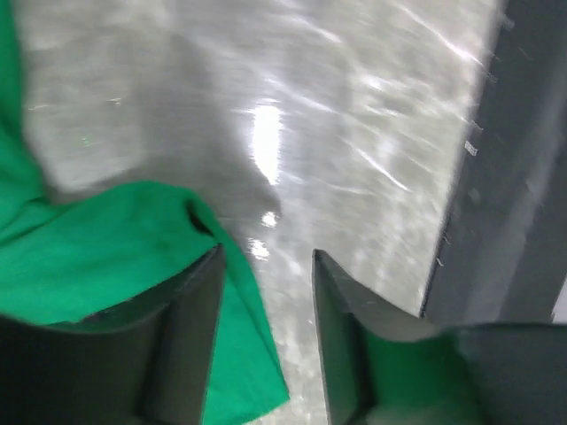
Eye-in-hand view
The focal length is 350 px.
Which is the far one, point [270, 109] or point [268, 340]? Answer in JSON. -> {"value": "point [268, 340]"}
Which is the far one, point [506, 289] or point [215, 148]? Answer in JSON. -> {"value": "point [506, 289]"}
Which is the far one, point [114, 42] or point [451, 166]? Answer in JSON. -> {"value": "point [451, 166]"}
Tell me how far into the scene point [263, 359] sits, measured from the camera. (Unit: meters) Answer in JSON. -> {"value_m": 0.212}
In the actual world, point [270, 109] is how far from point [114, 42]? (Unit: meters) Answer in JSON. -> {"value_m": 0.066}
